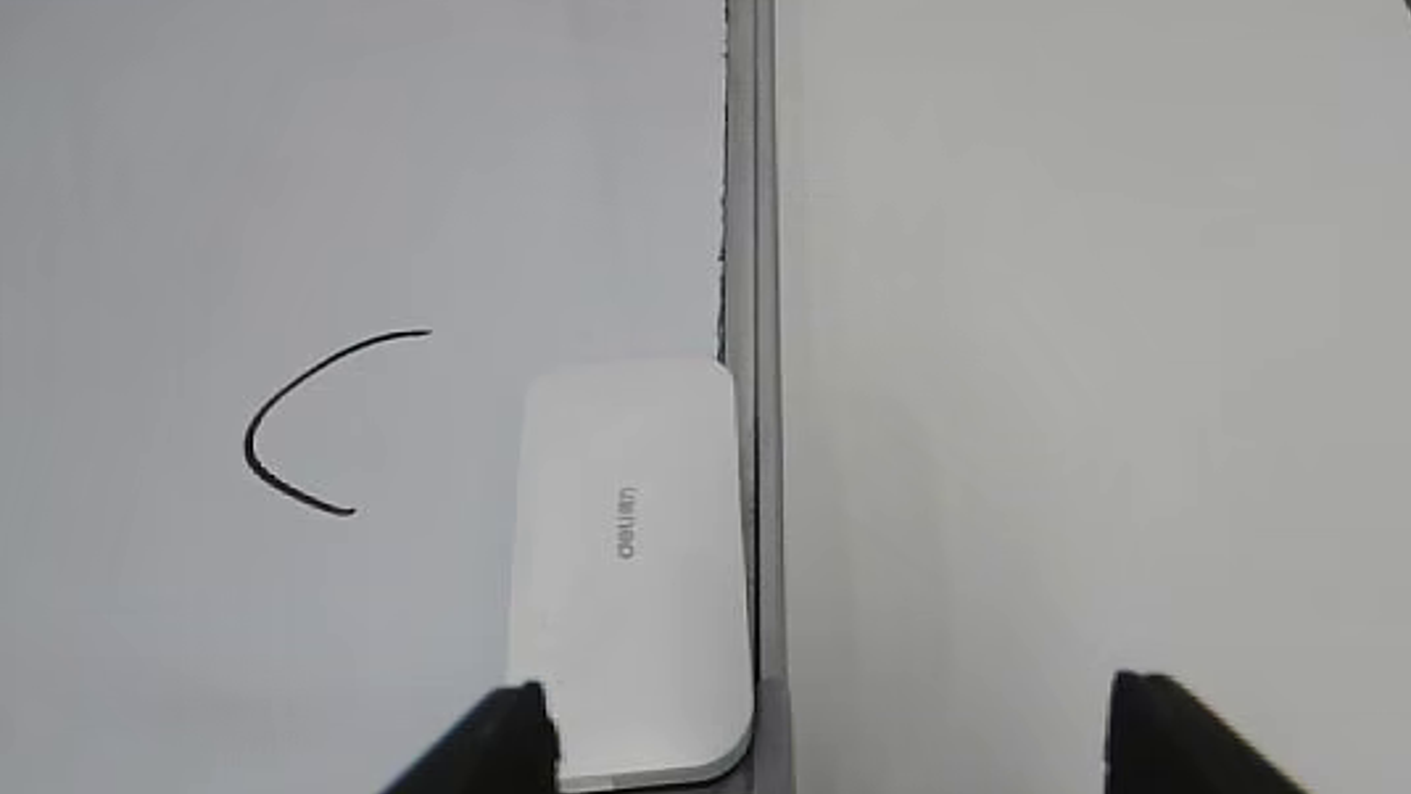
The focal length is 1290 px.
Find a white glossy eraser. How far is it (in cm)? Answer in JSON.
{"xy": [631, 623], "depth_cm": 33.8}
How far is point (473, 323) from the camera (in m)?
0.430
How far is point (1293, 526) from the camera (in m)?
0.392
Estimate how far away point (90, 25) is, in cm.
52.6
